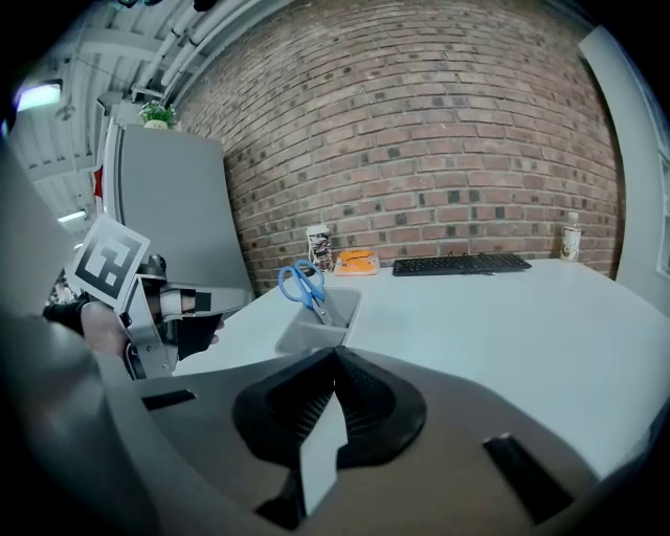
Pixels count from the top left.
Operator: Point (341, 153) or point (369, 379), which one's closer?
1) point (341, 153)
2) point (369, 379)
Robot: 2
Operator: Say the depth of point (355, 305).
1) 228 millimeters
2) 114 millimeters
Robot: 1
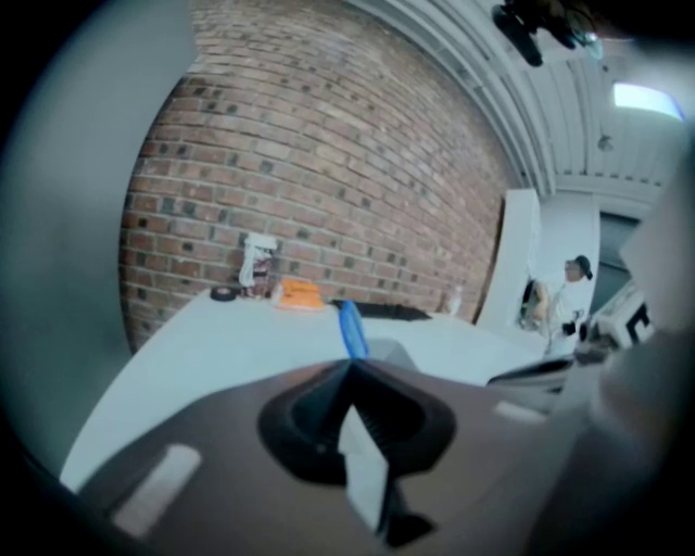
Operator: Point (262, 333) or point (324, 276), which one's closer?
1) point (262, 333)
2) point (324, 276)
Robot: 1
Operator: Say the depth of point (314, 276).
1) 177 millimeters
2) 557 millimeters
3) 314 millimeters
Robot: 2
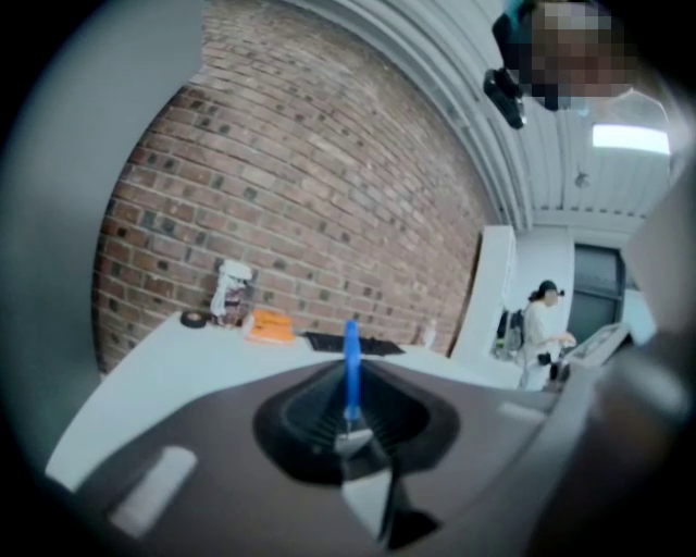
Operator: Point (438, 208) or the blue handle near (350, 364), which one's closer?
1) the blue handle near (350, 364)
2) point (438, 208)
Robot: 1
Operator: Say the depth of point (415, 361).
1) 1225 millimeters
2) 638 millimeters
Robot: 2
